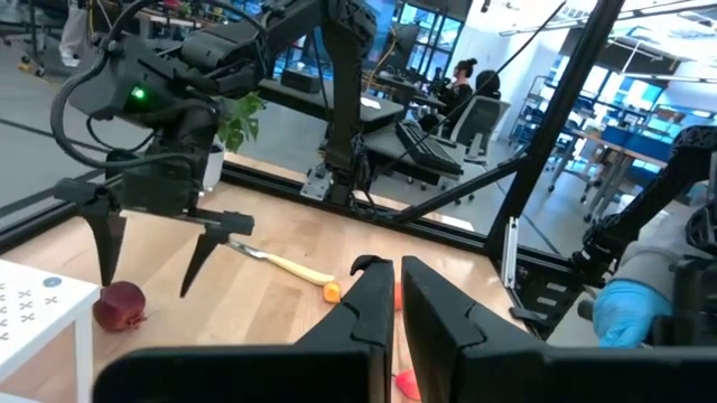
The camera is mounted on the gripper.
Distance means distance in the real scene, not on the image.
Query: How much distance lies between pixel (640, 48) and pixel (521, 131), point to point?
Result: about 1.73 m
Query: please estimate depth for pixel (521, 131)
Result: about 4.78 m
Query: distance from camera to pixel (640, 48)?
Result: about 4.51 m
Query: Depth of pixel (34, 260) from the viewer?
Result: about 0.43 m
